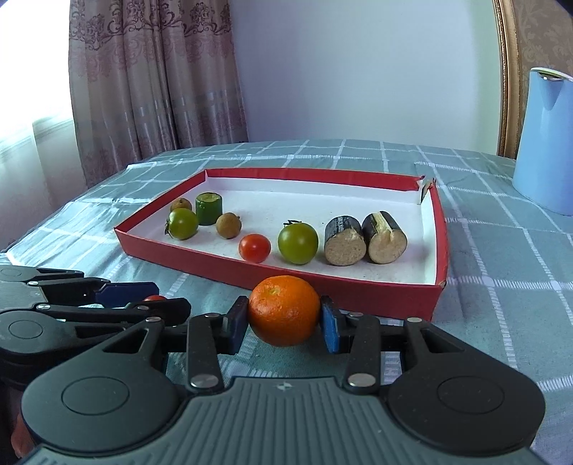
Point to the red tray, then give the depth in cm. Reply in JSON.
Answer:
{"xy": [222, 268], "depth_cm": 20.2}

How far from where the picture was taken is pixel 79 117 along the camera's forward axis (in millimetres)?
640

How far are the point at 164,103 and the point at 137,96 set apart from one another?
0.494ft

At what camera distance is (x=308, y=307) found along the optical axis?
124 millimetres

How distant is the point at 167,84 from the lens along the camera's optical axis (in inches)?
35.78

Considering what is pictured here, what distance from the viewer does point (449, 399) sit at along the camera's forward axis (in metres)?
0.043

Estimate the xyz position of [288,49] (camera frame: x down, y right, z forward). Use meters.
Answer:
(-0.857, 0.019, 0.996)

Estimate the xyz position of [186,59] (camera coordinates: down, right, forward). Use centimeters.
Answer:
(-75.9, -41.2, 89.8)

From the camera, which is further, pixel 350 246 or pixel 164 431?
pixel 350 246

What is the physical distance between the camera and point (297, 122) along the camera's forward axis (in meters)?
1.180

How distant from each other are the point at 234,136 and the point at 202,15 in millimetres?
696

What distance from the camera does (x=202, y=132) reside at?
1.181m

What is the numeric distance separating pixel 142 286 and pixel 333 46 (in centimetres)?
114.4

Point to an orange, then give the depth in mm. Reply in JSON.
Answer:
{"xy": [284, 309], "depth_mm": 121}

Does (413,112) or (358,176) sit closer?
(358,176)

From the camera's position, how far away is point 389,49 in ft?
2.584

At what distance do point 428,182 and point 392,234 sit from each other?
129 mm

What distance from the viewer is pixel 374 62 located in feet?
2.793

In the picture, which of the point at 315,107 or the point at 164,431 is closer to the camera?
the point at 164,431
